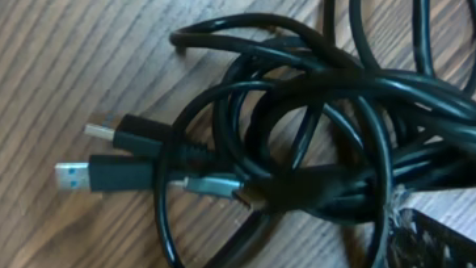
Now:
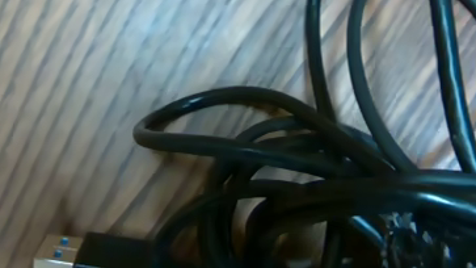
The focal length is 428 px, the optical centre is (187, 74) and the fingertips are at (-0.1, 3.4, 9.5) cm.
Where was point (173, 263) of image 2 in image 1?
[188, 142]
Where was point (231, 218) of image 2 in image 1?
[239, 108]
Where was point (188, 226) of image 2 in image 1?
[206, 107]
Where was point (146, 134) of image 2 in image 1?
[182, 35]
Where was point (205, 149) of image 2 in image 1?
[227, 45]
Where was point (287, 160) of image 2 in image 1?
[287, 58]
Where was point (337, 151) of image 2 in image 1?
[328, 61]
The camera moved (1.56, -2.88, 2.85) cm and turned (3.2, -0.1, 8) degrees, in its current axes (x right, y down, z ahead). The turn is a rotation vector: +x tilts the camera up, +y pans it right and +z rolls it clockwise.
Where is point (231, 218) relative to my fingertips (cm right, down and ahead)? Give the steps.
Same point in image 1: (239, 108)
Lens distortion: small
With the camera's turn undone = (239, 108) rotated by (-3.2, 0.1, -8) degrees = (246, 124)
Disparity in y = 124 − 218 = -94 px
Pixels from centre = 124 − 74 = 50 px
Depth = (focal length × move down − pixels from centre × move ahead) ÷ disparity = (428 × (-2.88) − 50 × 2.85) ÷ (-94) = (-1232.64 − 142.5) ÷ (-94) = -1375.14 ÷ (-94) = 14.6 cm
Right of the camera = (x − centre x) × depth ÷ focal length = (231 − 187) × 14.6 ÷ 428 = 1.5 cm
Down from the camera = (y − centre y) × depth ÷ focal length = (218 − 74) × 14.6 ÷ 428 = 4.9 cm
From the fingertips = (right, down, depth) − fingertips = (1.5, 4.9, 14.6) − (-0.1, 3.4, 9.5) = (1.6, 1.5, 5.1) cm
Between the fingers? no
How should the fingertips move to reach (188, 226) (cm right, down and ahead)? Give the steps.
Same point in image 1: (206, 107)
Lens distortion: small
With the camera's turn undone = (206, 107) rotated by (-3.2, 0.1, -8) degrees = (213, 128)
Disparity in y = 128 − 226 = -98 px
Pixels from centre = 128 − 74 = 54 px
Depth = (focal length × move down − pixels from centre × move ahead) ÷ disparity = (428 × (-2.88) − 54 × 2.85) ÷ (-98) = (-1232.64 − 153.9) ÷ (-98) = -1386.54 ÷ (-98) = 14.1 cm
Right of the camera = (x − centre x) × depth ÷ focal length = (188 − 187) × 14.1 ÷ 428 = 0.0 cm
Down from the camera = (y − centre y) × depth ÷ focal length = (226 − 74) × 14.1 ÷ 428 = 5.0 cm
From the fingertips = (right, down, depth) − fingertips = (0.0, 5.0, 14.1) − (-0.1, 3.4, 9.5) = (0.1, 1.6, 4.6) cm
Between the fingers? no
